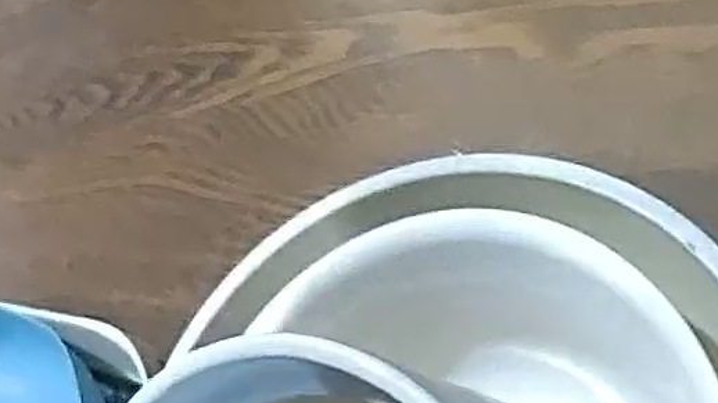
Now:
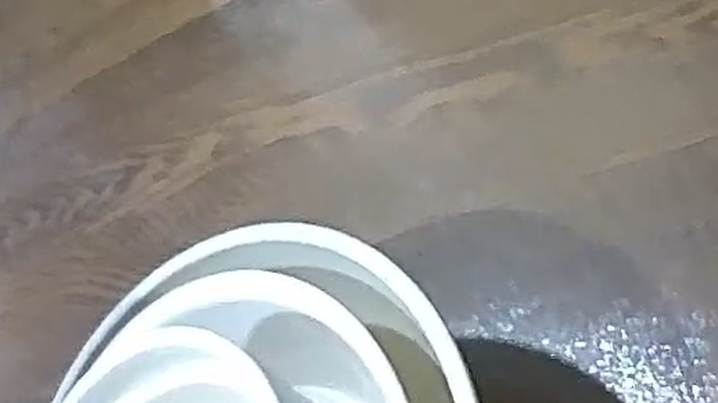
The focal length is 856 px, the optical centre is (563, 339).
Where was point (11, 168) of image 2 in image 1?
[73, 36]
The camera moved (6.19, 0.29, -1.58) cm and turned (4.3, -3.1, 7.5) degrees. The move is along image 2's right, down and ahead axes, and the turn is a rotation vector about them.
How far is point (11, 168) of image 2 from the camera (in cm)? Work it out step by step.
Same point in image 1: (73, 36)
Lens distortion: too large to triangulate
Estimated depth ≈ 37.9 cm
